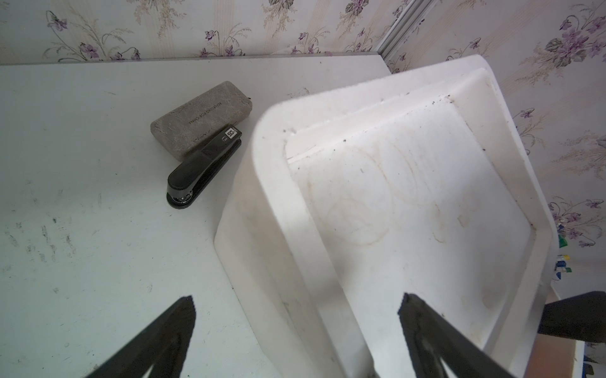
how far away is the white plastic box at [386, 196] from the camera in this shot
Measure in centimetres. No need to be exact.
I'd say 15 cm.
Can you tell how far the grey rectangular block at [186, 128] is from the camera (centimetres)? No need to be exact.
33 cm from the camera.
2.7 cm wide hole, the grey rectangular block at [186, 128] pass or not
nope
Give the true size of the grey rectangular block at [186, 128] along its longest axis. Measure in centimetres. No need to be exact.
Roughly 16 cm at its longest.
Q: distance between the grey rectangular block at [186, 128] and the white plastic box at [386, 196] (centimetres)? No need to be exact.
Roughly 31 cm in a straight line.
